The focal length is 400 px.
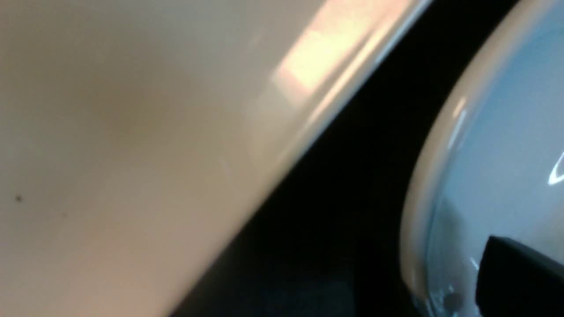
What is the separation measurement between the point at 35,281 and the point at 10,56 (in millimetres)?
42

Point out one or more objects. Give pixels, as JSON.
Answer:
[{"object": "dish", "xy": [498, 132]}]

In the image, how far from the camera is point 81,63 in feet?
0.210

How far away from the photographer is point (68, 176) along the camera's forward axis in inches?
2.76

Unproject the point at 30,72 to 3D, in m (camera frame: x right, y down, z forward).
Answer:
(-0.040, -0.014, 0.062)

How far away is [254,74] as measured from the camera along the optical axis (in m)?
0.075

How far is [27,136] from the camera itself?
0.065 metres

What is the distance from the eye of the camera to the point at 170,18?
0.066 metres

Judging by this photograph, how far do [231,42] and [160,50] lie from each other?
0.49 inches

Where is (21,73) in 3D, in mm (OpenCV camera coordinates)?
(-41, -14, 61)

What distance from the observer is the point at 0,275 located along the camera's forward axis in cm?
7.2

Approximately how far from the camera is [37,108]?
6.4cm

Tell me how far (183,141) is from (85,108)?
1.7 cm

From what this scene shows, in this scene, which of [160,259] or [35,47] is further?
[160,259]

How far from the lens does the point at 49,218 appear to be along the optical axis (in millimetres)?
72
